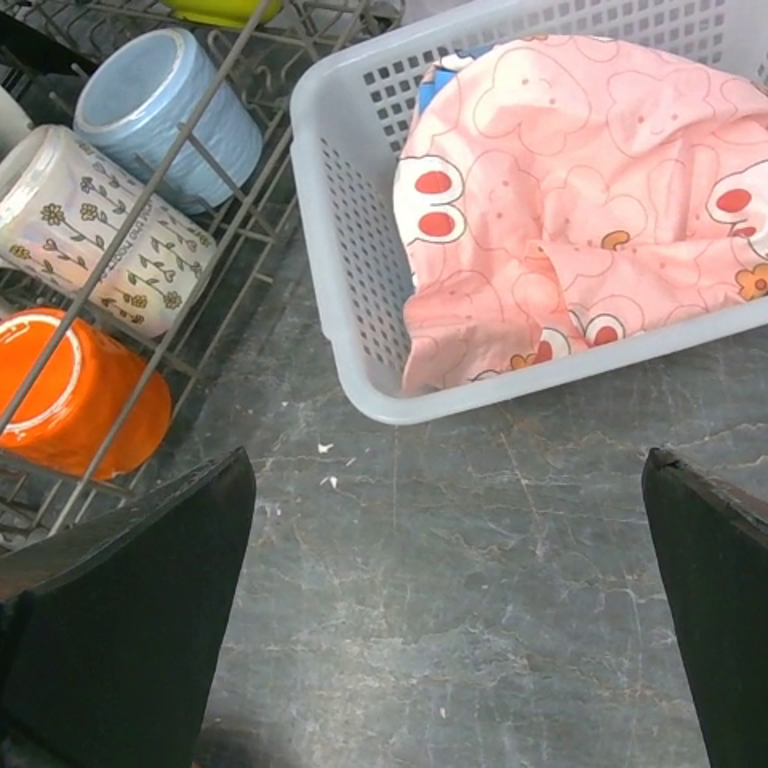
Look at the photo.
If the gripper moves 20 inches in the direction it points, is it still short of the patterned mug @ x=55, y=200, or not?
Nope
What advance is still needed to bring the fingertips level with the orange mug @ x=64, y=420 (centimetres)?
Around 14.1 centimetres
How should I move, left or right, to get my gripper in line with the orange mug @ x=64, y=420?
Left
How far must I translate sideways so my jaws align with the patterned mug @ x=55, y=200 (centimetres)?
Left by 22.3 centimetres
